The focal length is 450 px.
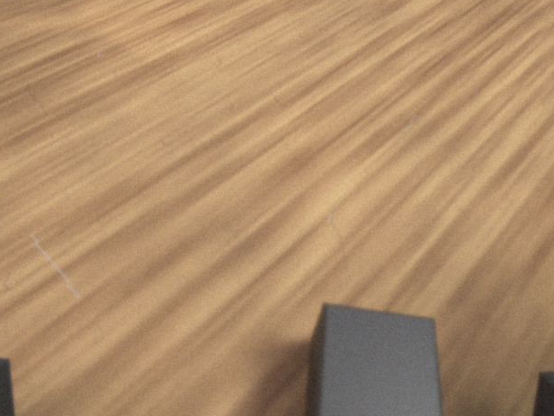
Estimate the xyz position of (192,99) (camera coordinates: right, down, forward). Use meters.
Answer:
(-0.029, -0.038, 0.157)

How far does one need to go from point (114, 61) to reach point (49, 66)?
0.023m

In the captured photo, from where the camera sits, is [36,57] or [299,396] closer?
[299,396]

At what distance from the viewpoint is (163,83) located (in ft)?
0.528

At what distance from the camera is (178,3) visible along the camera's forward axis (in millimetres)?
192

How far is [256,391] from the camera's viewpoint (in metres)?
0.101

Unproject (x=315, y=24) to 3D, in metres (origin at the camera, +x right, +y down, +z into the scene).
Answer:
(0.016, -0.077, 0.189)

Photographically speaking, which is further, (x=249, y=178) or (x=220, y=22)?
(x=220, y=22)

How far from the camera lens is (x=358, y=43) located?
183mm

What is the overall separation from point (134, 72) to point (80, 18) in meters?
0.042

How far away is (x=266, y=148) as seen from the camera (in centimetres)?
14.5

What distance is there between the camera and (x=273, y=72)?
0.169 metres

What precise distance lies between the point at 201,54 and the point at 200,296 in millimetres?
101

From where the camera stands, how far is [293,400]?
0.328 feet

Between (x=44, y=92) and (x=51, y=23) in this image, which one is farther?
(x=51, y=23)

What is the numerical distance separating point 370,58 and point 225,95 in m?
0.062

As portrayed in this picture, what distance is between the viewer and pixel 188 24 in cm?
18.3

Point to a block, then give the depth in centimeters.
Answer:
(372, 371), 8.2 centimeters
